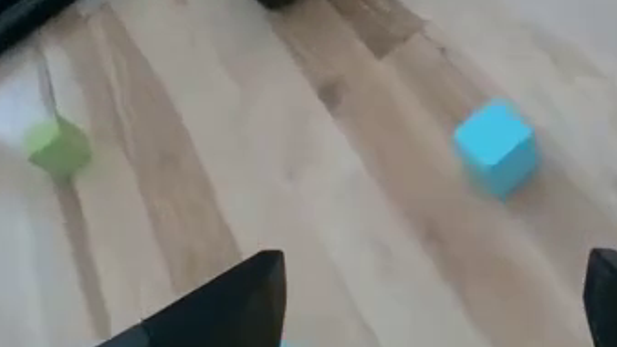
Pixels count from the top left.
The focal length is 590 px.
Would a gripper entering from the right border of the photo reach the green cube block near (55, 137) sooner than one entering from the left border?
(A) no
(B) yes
A

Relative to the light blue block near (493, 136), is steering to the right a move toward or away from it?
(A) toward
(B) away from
A

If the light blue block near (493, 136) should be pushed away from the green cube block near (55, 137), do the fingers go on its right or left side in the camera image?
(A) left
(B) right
A

